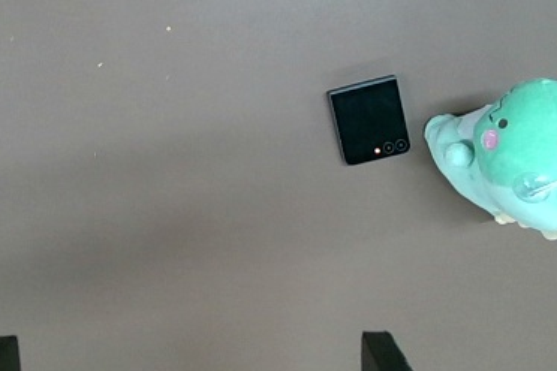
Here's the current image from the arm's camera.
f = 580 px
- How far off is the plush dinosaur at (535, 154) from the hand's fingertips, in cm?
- The straight-line distance between the gripper tips and the plush dinosaur at (535, 154) is 37.8 centimeters.
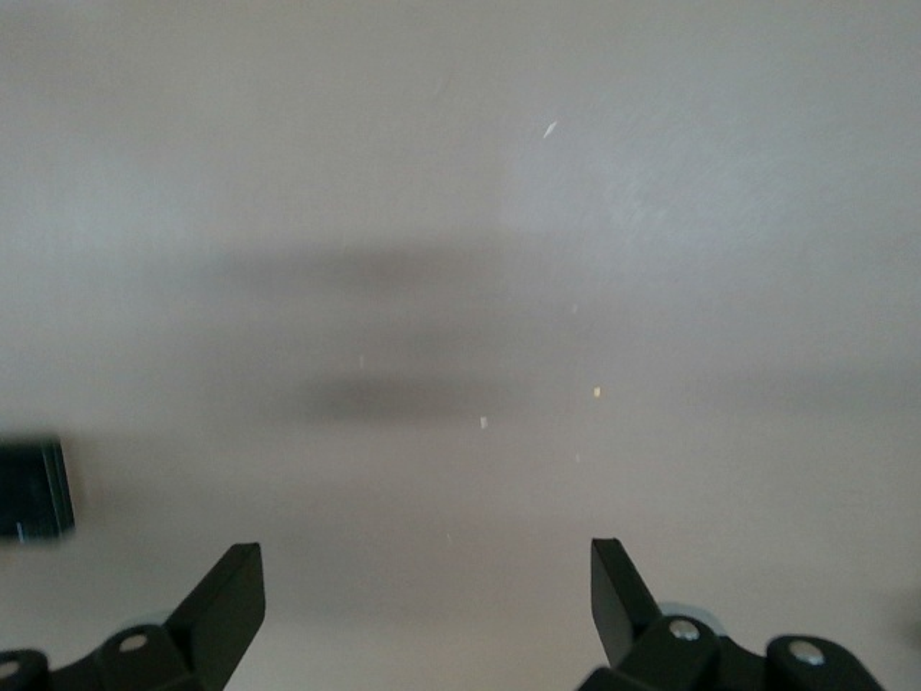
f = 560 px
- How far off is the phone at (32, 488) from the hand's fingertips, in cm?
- The straight-line distance between the gripper tips and the phone at (32, 488) is 42.3 centimeters.
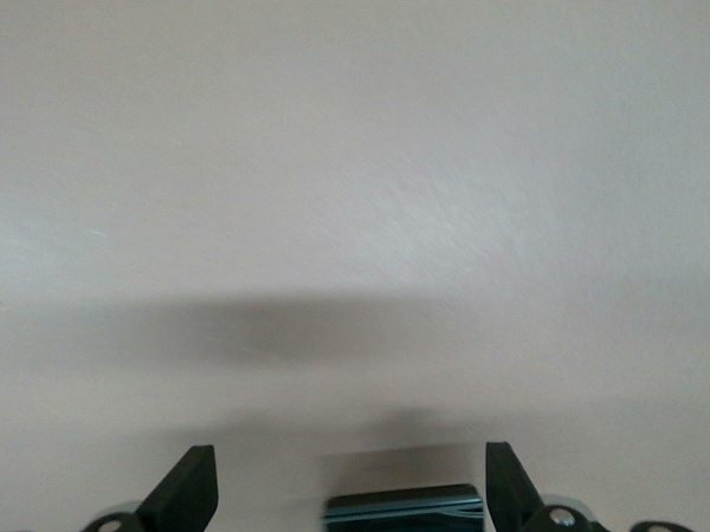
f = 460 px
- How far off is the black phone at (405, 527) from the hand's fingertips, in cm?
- The straight-line distance between the gripper tips and the black phone at (405, 527) is 5.2 centimeters.
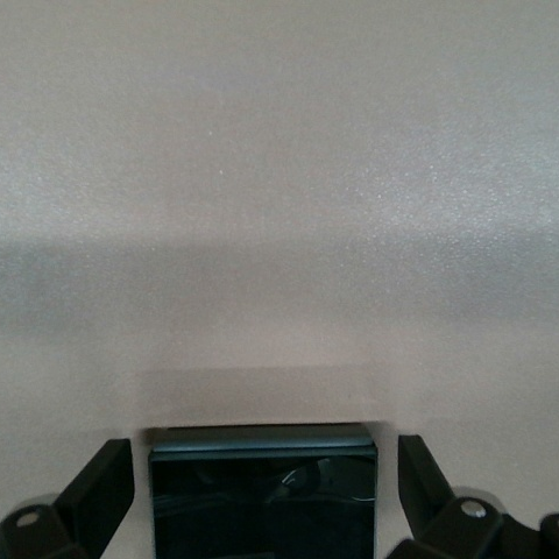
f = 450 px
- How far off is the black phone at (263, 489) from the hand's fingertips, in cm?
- The straight-line distance between the gripper tips and the black phone at (263, 489) is 2.5 centimeters.
